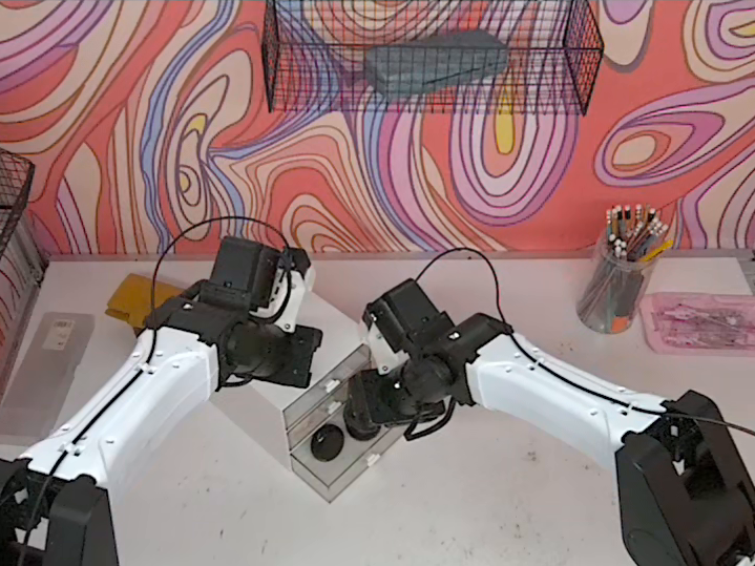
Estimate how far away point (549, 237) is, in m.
1.21
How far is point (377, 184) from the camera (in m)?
1.17
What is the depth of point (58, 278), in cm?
123.6
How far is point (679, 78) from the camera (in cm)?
103.1
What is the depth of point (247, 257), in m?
0.71
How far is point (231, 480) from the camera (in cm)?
98.0
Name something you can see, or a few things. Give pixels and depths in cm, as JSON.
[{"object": "mesh pen holder cup", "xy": [613, 291], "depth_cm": 108.4}, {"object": "dark object in back basket", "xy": [459, 53], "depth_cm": 89.2}, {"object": "pink transparent pencil case", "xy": [674, 323], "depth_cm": 113.3}, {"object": "clear plastic box", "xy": [62, 338], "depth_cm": 109.0}]
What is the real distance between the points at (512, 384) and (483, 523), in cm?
33.4
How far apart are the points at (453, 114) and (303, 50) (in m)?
0.23
